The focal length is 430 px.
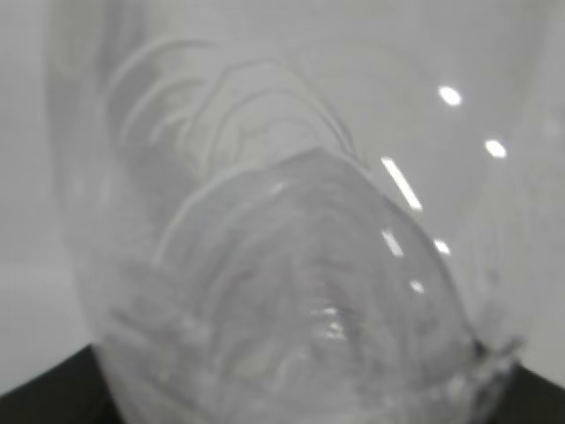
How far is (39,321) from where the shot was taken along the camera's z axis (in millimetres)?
326

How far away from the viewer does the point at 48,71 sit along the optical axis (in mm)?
374

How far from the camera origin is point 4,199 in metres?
0.329

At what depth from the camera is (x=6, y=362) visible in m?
0.300

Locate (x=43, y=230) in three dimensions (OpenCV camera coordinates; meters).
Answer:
(-0.191, 0.027, 0.347)

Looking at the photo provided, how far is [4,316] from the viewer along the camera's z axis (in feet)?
1.008

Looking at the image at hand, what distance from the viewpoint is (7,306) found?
310 millimetres

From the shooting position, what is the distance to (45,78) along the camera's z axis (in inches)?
14.70

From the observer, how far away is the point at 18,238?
0.330 meters

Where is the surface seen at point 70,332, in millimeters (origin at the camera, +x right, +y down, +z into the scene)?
(-168, 107, 343)

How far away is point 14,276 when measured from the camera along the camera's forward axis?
1.048ft

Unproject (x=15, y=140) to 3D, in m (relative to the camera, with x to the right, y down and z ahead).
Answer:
(-0.214, -0.044, 0.347)
